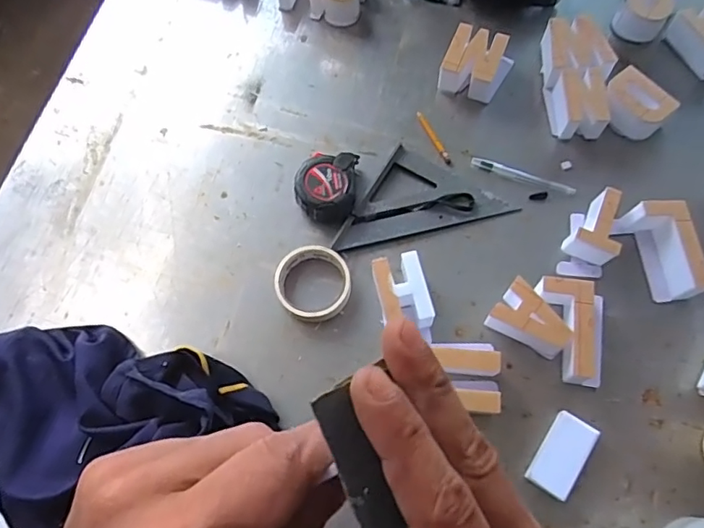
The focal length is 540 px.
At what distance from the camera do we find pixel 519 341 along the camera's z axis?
2.113ft

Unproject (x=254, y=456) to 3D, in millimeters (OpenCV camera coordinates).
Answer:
(-30, 59, 168)

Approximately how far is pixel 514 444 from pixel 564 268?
0.736ft

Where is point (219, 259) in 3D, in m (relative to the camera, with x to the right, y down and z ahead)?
(-0.171, -0.006, 0.701)

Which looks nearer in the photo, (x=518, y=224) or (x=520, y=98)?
(x=518, y=224)

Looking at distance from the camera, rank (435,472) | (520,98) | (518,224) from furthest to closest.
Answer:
(520,98) → (518,224) → (435,472)

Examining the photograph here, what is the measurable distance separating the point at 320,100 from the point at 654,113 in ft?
1.47

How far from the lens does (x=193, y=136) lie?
77.3cm

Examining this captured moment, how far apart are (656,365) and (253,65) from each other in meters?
0.68

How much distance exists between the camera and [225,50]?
83.4 centimetres

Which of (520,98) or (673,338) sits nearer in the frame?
(673,338)

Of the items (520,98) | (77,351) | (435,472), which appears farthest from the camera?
(520,98)

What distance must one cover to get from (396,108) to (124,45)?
433 millimetres

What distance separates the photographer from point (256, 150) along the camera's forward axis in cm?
75.9

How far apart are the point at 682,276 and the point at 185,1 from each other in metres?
0.83

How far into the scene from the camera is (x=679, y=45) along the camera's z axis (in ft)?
2.61

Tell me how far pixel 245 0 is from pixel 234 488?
886 mm

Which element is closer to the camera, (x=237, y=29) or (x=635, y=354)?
(x=635, y=354)

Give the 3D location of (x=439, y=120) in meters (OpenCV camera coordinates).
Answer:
(0.122, -0.201, 0.759)

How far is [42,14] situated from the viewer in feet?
6.41

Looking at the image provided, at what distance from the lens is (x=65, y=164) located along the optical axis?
0.76 metres

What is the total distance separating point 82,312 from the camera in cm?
68.0

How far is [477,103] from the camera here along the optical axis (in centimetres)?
77.9
